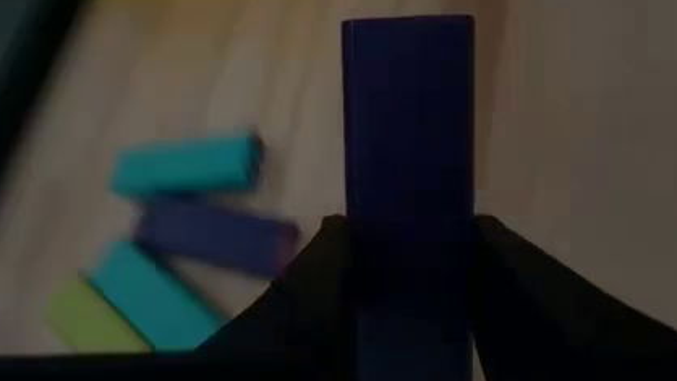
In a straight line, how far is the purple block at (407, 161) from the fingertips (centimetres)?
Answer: 2.2 cm
